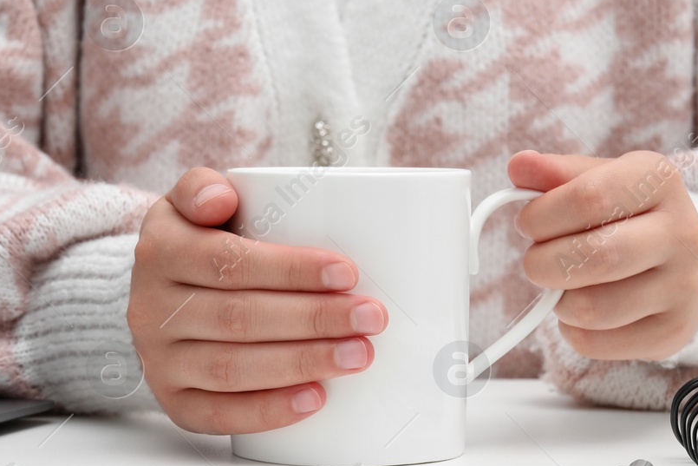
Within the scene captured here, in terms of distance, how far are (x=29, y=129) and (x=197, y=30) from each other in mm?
153

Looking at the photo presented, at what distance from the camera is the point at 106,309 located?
617 mm

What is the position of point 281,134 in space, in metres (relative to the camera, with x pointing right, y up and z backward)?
(-0.05, 0.07, -0.84)

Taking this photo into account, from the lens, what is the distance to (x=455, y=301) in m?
0.50

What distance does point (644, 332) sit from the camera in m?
0.58

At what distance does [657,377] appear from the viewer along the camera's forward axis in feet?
2.17

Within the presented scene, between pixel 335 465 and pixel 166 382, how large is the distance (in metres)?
0.10

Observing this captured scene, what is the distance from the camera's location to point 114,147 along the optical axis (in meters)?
0.85

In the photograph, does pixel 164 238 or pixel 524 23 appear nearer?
pixel 164 238

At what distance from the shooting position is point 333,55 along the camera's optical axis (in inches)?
31.8

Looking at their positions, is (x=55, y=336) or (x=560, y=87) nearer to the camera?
(x=55, y=336)

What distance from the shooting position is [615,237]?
0.53 meters

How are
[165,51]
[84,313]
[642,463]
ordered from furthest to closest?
[165,51] → [84,313] → [642,463]

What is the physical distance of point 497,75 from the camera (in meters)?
0.83

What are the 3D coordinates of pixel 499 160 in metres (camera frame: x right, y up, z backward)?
(0.11, 0.06, -0.84)

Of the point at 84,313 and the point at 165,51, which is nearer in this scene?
the point at 84,313

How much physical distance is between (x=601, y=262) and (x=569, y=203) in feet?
0.11

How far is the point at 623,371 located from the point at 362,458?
23 centimetres

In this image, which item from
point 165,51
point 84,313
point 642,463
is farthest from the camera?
point 165,51

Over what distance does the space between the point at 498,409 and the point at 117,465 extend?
0.81 ft

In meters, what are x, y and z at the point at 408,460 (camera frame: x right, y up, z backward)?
(0.03, -0.10, -0.50)

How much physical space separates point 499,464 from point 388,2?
0.42 m

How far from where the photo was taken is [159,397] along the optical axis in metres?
0.56
